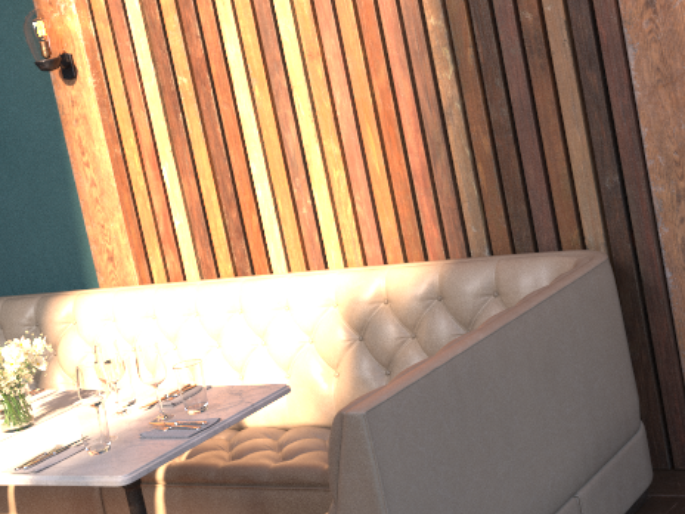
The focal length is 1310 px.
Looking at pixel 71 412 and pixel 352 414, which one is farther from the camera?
pixel 71 412

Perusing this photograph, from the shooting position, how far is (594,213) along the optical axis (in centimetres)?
458

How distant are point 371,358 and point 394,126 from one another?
882mm

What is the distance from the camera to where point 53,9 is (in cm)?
584

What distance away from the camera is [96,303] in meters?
5.84

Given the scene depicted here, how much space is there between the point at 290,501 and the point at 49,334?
1.82 metres

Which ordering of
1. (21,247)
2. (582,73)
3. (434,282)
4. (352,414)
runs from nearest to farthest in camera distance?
1. (352,414)
2. (582,73)
3. (434,282)
4. (21,247)

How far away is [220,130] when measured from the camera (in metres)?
5.46

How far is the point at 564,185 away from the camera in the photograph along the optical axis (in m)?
4.62

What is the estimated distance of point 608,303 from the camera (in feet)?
14.0

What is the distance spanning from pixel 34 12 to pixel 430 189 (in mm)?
1983

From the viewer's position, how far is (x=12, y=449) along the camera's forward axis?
4247 millimetres

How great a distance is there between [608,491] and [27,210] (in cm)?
333

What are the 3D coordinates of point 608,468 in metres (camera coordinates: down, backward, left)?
(0.68, -4.16, -0.85)

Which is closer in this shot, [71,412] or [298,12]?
[71,412]

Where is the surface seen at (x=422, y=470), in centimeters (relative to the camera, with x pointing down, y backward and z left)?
(54, -331, -20)

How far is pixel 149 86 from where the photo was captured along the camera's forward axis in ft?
18.4

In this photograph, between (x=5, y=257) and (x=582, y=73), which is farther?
(x=5, y=257)

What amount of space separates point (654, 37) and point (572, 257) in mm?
803

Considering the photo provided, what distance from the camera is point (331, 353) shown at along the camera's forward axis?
5048 millimetres

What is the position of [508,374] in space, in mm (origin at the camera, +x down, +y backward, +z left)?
(332, -3689, -471)

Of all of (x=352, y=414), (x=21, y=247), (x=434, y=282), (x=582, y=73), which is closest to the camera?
(x=352, y=414)

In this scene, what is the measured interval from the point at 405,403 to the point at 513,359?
0.56m
